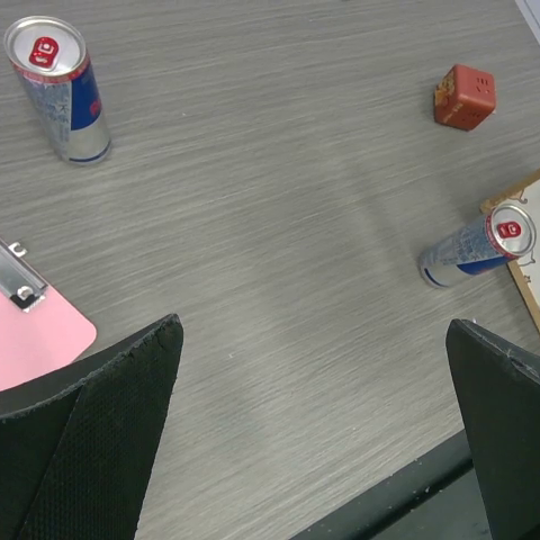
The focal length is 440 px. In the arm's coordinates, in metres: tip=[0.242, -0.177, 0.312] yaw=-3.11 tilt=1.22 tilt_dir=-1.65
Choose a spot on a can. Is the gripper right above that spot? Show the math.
Can: pixel (46, 47)
Where the gripper would land: (230, 388)
Offset right in the picture ≈ -0.161 m
Offset up in the picture ≈ 0.227 m
Picture right, in the arm's axes = (cos(yaw), sin(yaw)) = (cos(-3.11), sin(-3.11)) = (-1.000, -0.032)
Picture up, in the arm's axes = (-sin(yaw), cos(yaw)) = (0.032, -1.000)
Move = offset right · picture right + offset up · picture up = -0.161 · (-1.000, -0.032) + 0.227 · (0.032, -1.000) = (0.168, -0.222) m
Goal = tip + move = (0.242, -0.177) + (0.168, -0.222) = (0.410, -0.399) m
Distance to move = √(0.168² + (-0.222)²) = 0.278 m
Lined up (within 0.02 m)? 0.278 ≥ 0.02, so no
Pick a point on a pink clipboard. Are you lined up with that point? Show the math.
Pink clipboard: pixel (26, 334)
Where the gripper would land: (230, 388)
Offset right in the picture ≈ -0.176 m
Offset up in the picture ≈ 0.041 m
Picture right, in the arm's axes = (cos(yaw), sin(yaw)) = (cos(-3.11), sin(-3.11)) = (-1.000, -0.032)
Picture up, in the arm's axes = (-sin(yaw), cos(yaw)) = (0.032, -1.000)
Move = offset right · picture right + offset up · picture up = -0.176 · (-1.000, -0.032) + 0.041 · (0.032, -1.000) = (0.177, -0.035) m
Goal = tip + move = (0.242, -0.177) + (0.177, -0.035) = (0.419, -0.212) m
Distance to move = √(0.177² + (-0.035)²) = 0.180 m
Lined up (within 0.02 m)? 0.180 ≥ 0.02, so no
